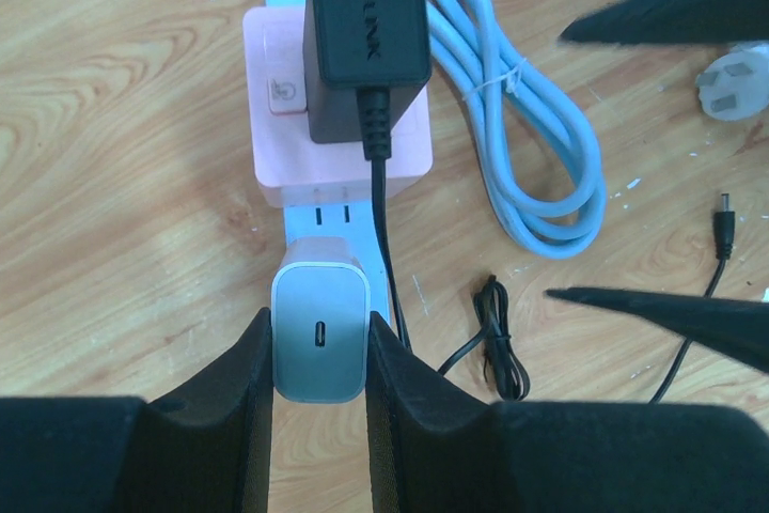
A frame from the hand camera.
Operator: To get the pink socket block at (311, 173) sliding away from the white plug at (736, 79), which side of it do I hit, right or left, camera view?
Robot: right
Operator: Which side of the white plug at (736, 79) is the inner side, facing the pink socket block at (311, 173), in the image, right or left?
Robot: left
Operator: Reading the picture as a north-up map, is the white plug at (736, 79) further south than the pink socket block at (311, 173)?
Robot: no
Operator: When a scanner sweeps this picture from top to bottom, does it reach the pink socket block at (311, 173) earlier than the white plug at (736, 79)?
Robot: no
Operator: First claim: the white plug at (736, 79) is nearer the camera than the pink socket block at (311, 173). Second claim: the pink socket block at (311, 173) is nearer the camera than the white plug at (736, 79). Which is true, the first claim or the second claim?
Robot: the second claim
